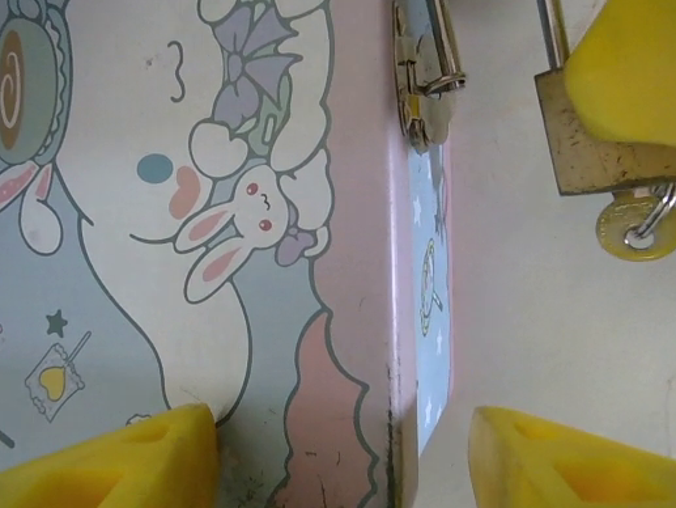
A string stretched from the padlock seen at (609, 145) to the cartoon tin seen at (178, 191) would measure 3.0 inches.
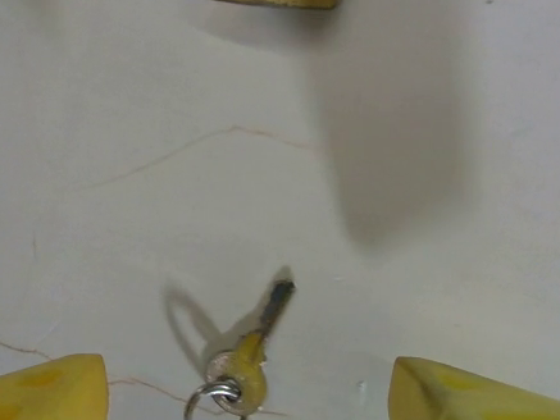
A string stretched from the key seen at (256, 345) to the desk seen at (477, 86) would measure 2.8 inches.
